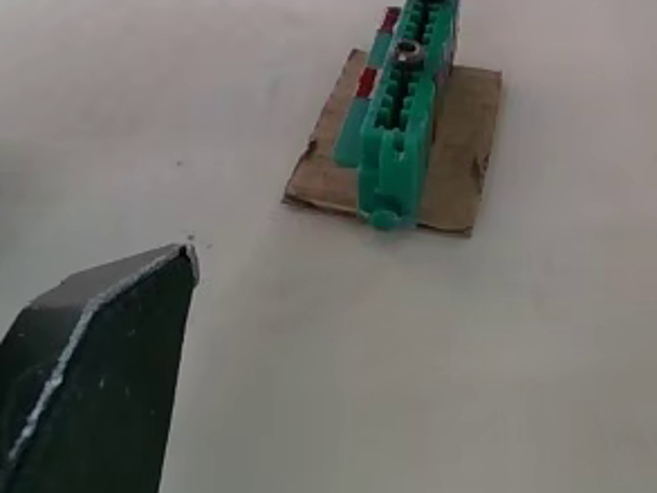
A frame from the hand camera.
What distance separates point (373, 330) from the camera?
Approx. 11.2 centimetres.
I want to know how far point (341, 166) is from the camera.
Approx. 13.4 centimetres.
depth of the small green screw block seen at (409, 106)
Approx. 12.2 centimetres.
